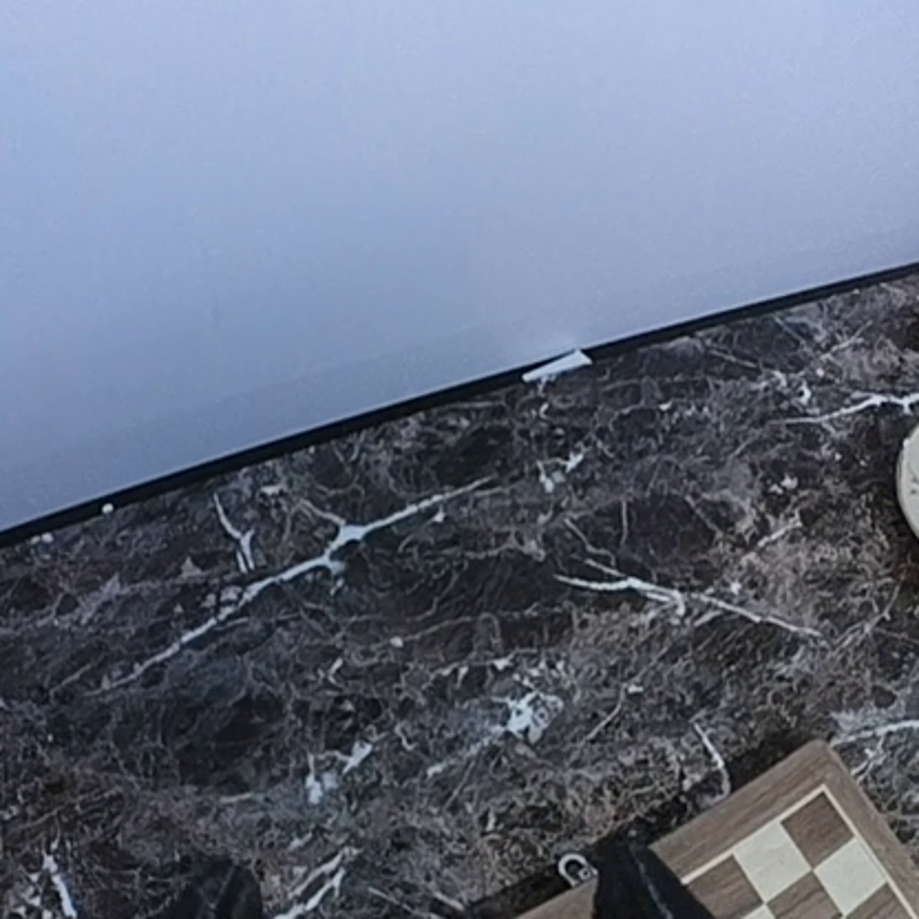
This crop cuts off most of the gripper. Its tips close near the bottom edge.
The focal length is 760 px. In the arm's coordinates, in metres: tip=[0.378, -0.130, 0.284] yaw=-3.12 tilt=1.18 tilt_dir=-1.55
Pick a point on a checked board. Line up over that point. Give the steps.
Checked board: pixel (794, 860)
Going straight down, the gripper lands: below the picture
Offset right in the picture ≈ 0.171 m
Offset up in the picture ≈ 0.054 m
Picture right, in the arm's axes = (cos(yaw), sin(yaw)) = (cos(-3.12), sin(-3.12)) = (-1.000, -0.022)
Picture up, in the arm's axes = (-sin(yaw), cos(yaw)) = (0.022, -1.000)
Move = offset right · picture right + offset up · picture up = 0.171 · (-1.000, -0.022) + 0.054 · (0.022, -1.000) = (-0.170, -0.058) m
Target = tip + move = (0.378, -0.130) + (-0.170, -0.058) = (0.208, -0.188) m
Length of the move = √((-0.170)² + (-0.058)²) = 0.180 m
Lined up before moving (within 0.02 m)? 0.180 ≥ 0.02, so no
